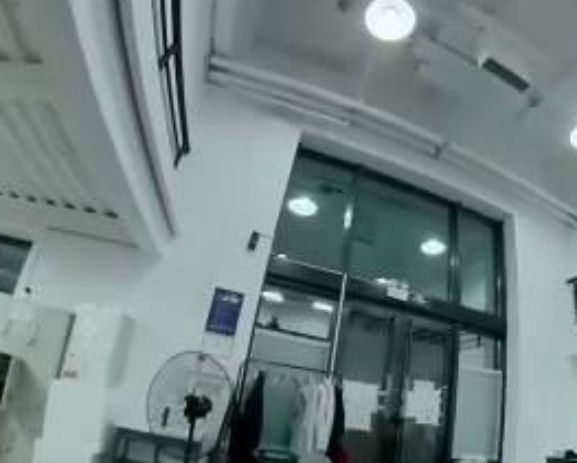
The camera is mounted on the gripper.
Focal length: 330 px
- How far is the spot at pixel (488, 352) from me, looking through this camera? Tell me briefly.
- Estimated at 4.0 m.
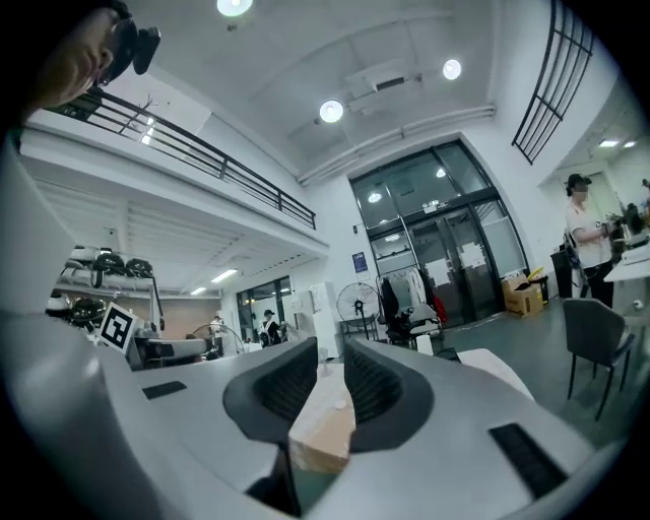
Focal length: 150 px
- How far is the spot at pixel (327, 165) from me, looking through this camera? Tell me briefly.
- Estimated at 3.9 m.
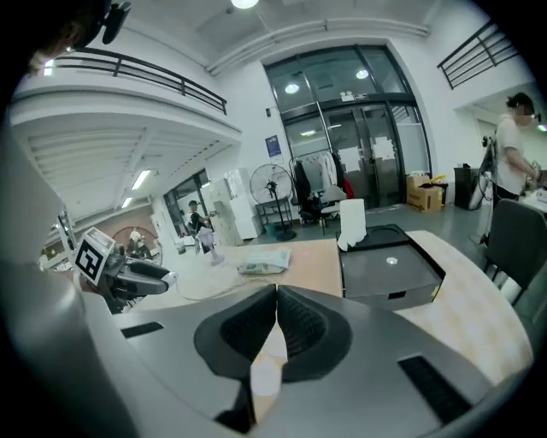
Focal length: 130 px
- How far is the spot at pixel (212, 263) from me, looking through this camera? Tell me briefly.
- Estimated at 0.6 m.
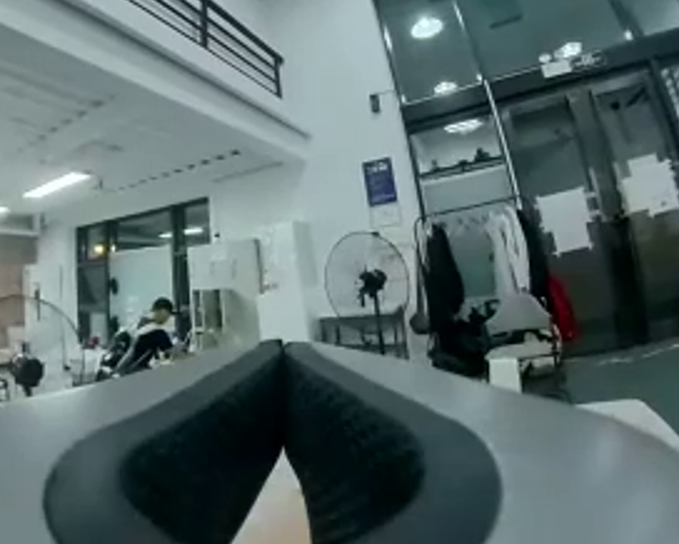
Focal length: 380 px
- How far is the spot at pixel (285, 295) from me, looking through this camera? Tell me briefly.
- Estimated at 3.6 m.
